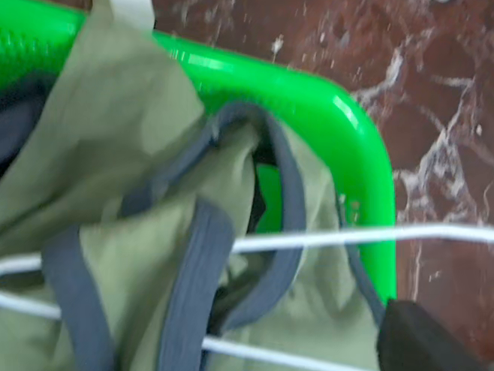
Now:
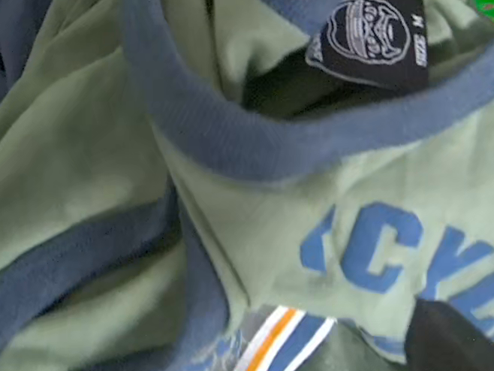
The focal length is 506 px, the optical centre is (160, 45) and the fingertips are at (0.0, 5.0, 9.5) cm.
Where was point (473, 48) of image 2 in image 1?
[241, 286]
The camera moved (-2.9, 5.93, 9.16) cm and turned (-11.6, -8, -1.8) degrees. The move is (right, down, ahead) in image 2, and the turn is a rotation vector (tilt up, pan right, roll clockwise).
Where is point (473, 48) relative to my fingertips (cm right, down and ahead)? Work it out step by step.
Same point in image 1: (241, 286)
Lens distortion: small
With the camera's turn undone = (241, 286) rotated by (11.6, 8, 1.8) degrees = (301, 178)
Disparity in x = 301 - 473 = -172 px
Pixels from centre = 301 - 160 = 141 px
Depth = (focal length · move right - pixels from centre · move ahead) / disparity = (506 · (-2.9) - 141 · 9.16) / (-172) = (-1467.4 - 1291.56) / (-172) = -2758.96 / (-172) = 16.0 cm
Right of the camera = (x - centre x) · depth / focal length = (473 - 160) · 16.0 / 506 = 9.9 cm
Down from the camera = (y - centre y) · depth / focal length = (48 - 45) · 16.0 / 506 = 0.1 cm
From the fingertips = (right, down, depth) - fingertips = (9.9, 0.1, 16.0) - (0.0, 5.0, 9.5) = (9.9, -4.9, 6.5) cm
If I closed now, would that point be between the fingertips? no
